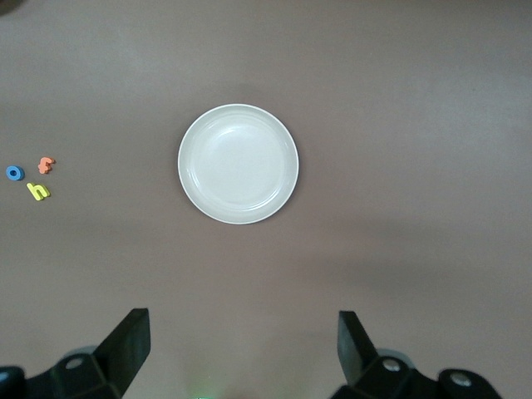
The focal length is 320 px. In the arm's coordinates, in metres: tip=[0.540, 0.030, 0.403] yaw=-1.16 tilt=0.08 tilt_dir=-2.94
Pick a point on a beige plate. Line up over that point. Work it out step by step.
Beige plate: pixel (239, 164)
Where the gripper would land: (263, 191)
Gap right in the picture ≈ -0.041 m
Gap up in the picture ≈ 0.048 m
Picture right, in the arm's axes = (cos(yaw), sin(yaw)) = (cos(-1.16), sin(-1.16)) = (0.399, -0.917)
Picture up, in the arm's axes = (-sin(yaw), cos(yaw)) = (0.917, 0.399)
Move = gap right × picture right + gap up × picture up = -0.041 × (0.399, -0.917) + 0.048 × (0.917, 0.399) = (0.028, 0.057) m
Target = tip + move = (0.540, 0.030) + (0.028, 0.057) = (0.568, 0.087) m
Length of the move = √(0.028² + 0.057²) = 0.064 m
Lined up before the move (within 0.02 m)? 0.064 ≥ 0.02, so no
